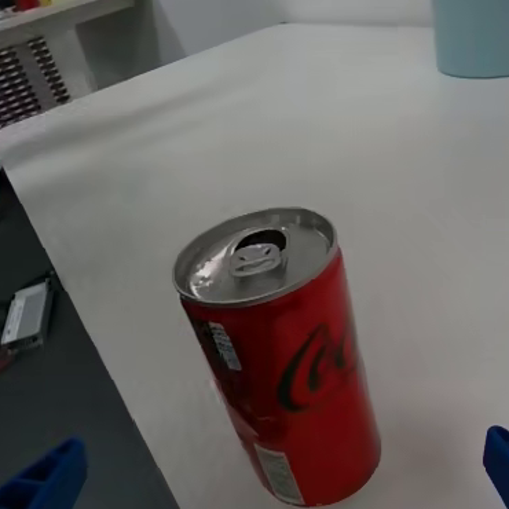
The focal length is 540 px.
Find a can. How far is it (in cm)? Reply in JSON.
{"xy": [273, 314], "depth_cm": 14.9}
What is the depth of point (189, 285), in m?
0.163
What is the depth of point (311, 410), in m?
0.172
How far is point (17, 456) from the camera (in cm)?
147.6
